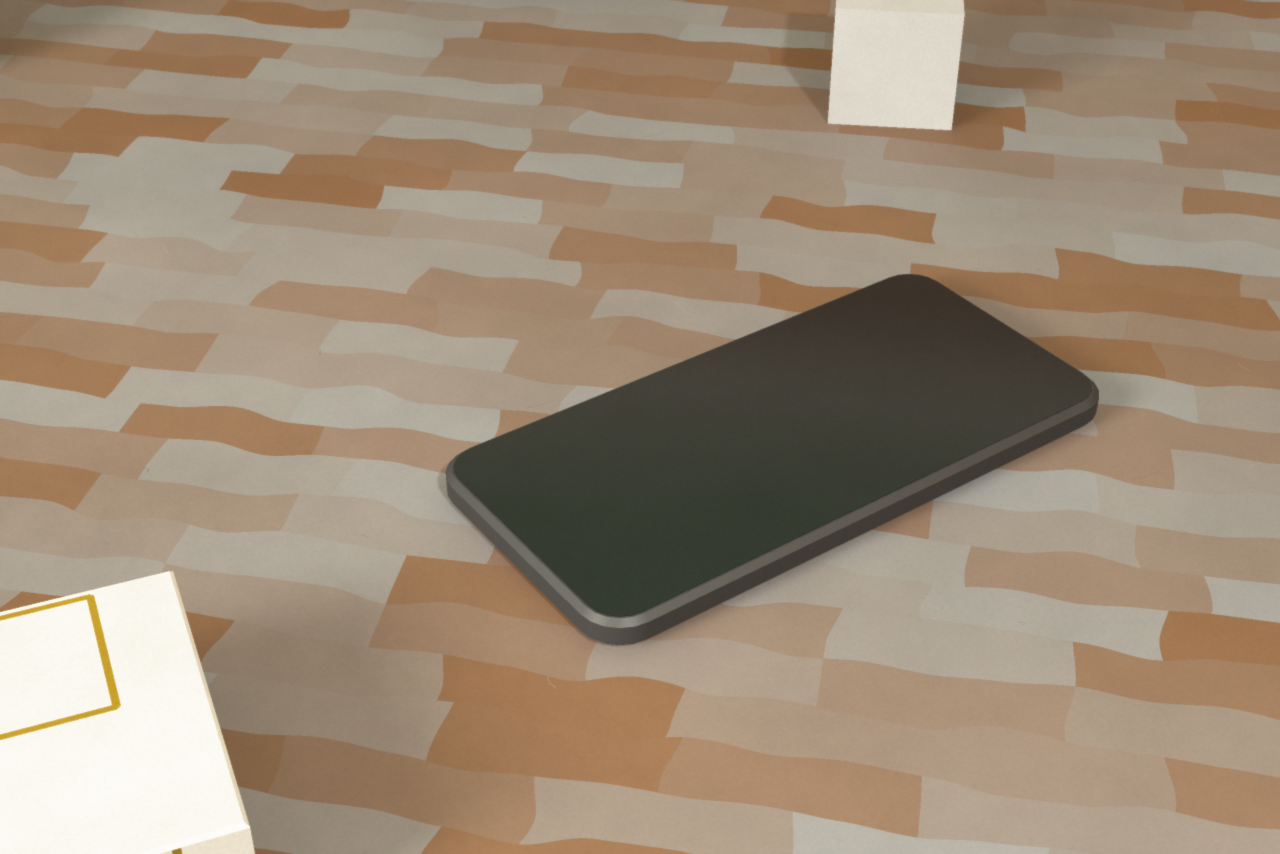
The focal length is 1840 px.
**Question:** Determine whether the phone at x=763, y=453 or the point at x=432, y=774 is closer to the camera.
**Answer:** the point at x=432, y=774

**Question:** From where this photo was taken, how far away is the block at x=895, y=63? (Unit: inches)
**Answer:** 23.3 in

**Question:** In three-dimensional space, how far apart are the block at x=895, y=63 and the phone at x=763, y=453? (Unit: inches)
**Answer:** 7.7 in

